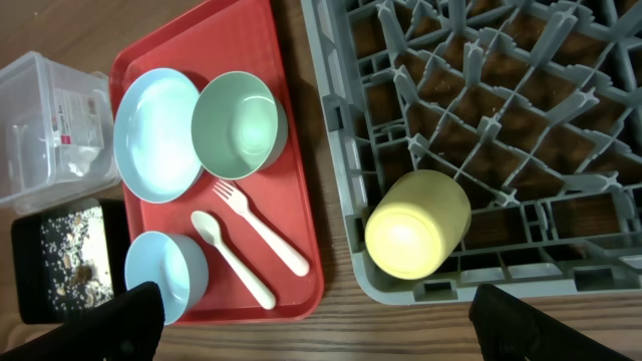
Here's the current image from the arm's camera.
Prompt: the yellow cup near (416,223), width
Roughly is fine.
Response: 6 centimeters.

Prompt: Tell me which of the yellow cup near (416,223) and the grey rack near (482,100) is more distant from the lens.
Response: The grey rack.

